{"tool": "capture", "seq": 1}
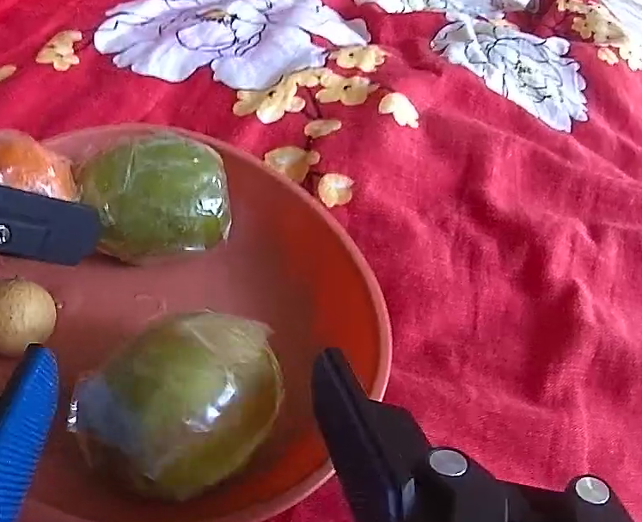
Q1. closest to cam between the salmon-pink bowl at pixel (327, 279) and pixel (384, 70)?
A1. the salmon-pink bowl at pixel (327, 279)

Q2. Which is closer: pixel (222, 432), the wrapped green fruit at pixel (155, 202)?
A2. pixel (222, 432)

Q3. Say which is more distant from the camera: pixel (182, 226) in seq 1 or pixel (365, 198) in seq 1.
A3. pixel (365, 198) in seq 1

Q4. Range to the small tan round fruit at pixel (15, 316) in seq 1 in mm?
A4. about 132 mm

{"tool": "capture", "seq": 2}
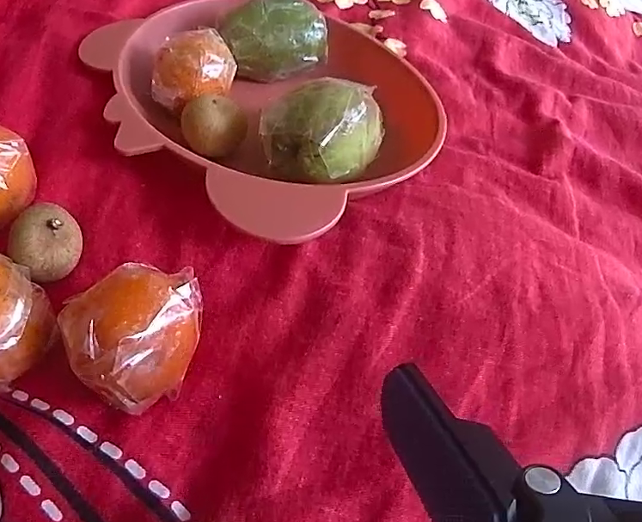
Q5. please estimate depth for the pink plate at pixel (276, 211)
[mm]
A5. about 171 mm

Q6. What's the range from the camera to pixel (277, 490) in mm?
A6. about 135 mm

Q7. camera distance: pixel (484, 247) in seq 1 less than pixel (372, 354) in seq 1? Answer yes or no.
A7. no

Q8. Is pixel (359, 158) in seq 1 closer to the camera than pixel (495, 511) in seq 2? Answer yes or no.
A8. no

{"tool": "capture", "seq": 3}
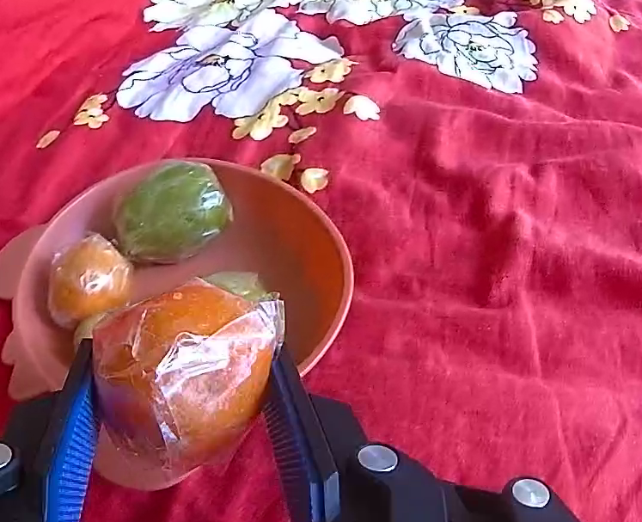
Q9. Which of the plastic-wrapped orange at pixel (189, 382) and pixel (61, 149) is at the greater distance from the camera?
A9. pixel (61, 149)

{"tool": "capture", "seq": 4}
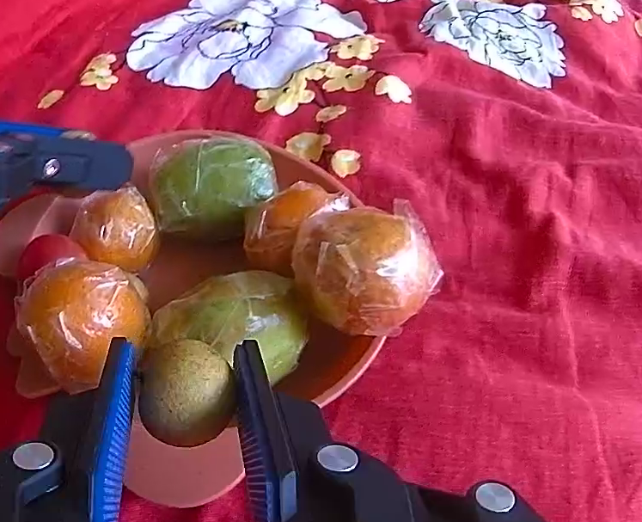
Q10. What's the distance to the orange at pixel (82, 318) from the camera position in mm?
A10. about 142 mm

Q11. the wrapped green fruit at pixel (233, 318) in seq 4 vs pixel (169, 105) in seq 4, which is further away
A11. pixel (169, 105) in seq 4

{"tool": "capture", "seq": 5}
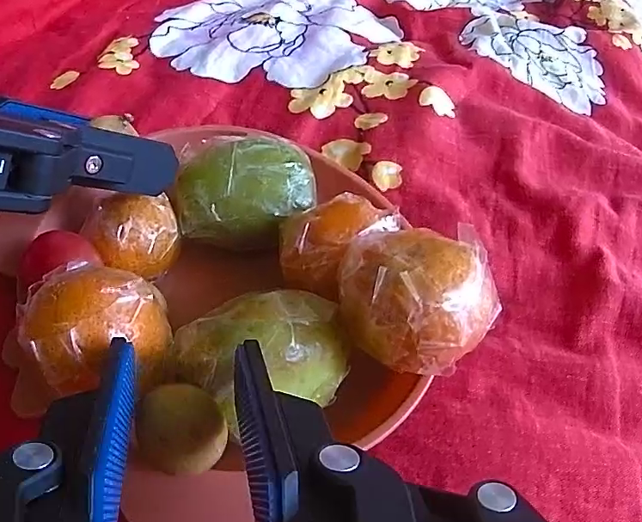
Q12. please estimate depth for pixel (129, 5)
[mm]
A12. about 337 mm

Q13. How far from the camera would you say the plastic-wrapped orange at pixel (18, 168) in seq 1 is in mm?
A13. about 128 mm

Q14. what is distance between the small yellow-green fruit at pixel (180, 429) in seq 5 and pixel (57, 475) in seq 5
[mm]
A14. about 54 mm

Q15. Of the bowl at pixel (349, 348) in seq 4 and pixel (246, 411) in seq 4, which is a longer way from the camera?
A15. the bowl at pixel (349, 348) in seq 4

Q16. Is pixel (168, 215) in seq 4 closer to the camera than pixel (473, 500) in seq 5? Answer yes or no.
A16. no

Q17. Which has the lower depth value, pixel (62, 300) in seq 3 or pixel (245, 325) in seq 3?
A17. pixel (245, 325) in seq 3

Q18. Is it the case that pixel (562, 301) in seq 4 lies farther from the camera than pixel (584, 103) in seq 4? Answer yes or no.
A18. no

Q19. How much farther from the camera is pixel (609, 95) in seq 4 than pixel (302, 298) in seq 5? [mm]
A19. 140 mm

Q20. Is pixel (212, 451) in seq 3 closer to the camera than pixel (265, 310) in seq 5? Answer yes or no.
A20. yes

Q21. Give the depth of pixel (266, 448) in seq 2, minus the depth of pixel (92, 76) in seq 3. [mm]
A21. -226 mm

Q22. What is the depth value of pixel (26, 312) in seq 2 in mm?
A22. about 135 mm

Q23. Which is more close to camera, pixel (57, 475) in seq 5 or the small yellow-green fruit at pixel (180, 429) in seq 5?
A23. pixel (57, 475) in seq 5

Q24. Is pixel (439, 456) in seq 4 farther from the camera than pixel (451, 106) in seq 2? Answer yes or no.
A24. no

